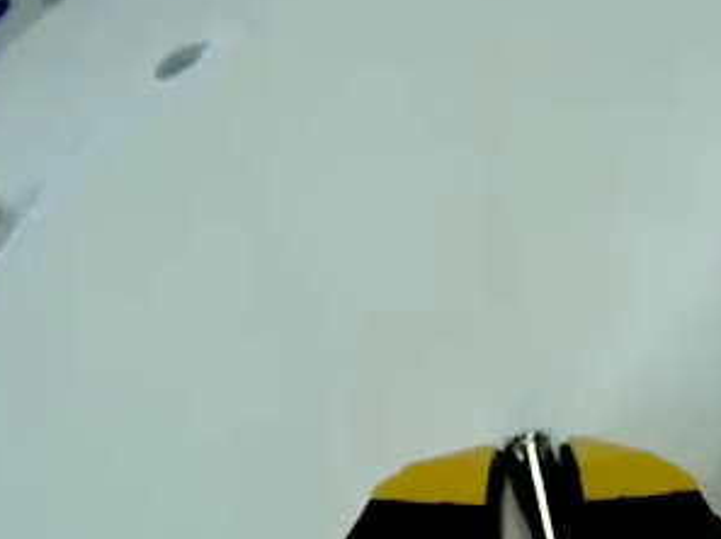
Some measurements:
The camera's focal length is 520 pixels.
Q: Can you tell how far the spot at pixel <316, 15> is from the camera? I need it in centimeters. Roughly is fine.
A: Depth: 28 cm.
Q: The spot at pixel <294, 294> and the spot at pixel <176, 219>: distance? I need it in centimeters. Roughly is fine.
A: I'd say 8 cm.
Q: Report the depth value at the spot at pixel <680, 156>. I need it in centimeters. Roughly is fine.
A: Depth: 15 cm.
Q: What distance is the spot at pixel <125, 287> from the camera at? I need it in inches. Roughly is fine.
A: 8 in or so.
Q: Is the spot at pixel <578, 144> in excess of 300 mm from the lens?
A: no
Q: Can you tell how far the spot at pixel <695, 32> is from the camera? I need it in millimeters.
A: That's 180 mm.
